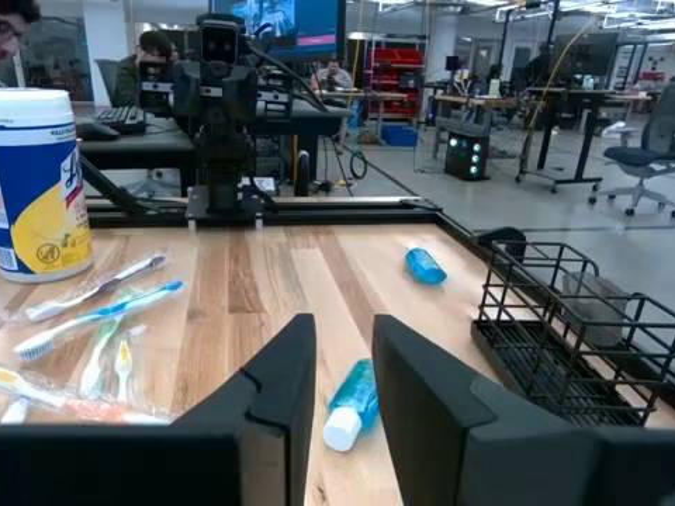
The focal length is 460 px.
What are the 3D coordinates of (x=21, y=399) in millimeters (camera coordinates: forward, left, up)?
(330, 244, -114)

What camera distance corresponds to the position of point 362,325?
0.482m

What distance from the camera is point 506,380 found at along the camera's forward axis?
397 millimetres

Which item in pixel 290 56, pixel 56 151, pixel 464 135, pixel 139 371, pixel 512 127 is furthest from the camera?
pixel 512 127

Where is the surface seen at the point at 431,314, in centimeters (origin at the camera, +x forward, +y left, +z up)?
(51.7, -10.3, -6.8)

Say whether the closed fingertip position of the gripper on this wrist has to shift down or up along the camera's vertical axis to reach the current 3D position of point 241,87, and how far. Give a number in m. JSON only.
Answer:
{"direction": "up", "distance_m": 0.211}

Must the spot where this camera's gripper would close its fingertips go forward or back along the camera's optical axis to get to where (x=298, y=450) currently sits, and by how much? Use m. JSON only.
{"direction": "back", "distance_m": 0.038}

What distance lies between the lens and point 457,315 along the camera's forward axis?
1.699 ft

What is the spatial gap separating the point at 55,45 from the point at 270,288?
543.8 cm

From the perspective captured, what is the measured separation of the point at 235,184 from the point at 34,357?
417 mm

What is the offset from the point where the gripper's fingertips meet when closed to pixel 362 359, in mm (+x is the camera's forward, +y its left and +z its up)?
(315, -20, -79)

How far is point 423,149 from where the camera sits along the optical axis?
6.030 metres

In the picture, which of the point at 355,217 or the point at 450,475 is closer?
the point at 450,475

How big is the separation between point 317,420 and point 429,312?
0.218m

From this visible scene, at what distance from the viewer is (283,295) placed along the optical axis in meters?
0.530

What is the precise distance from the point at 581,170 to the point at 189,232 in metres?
4.882

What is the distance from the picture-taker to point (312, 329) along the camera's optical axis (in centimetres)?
9.4

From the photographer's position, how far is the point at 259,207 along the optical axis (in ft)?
2.471

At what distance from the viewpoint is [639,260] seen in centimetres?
309.6

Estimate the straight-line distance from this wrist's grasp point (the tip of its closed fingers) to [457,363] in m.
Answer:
0.035

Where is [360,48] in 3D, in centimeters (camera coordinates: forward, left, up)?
(547.7, -26.7, 244.6)

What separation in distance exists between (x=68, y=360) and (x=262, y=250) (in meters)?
0.317

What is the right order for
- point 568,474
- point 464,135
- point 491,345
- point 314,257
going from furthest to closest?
point 464,135 > point 314,257 > point 491,345 > point 568,474

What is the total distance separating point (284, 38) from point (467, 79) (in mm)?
4815

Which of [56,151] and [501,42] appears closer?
[56,151]

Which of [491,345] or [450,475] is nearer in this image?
[450,475]

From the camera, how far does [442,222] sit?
0.803 m
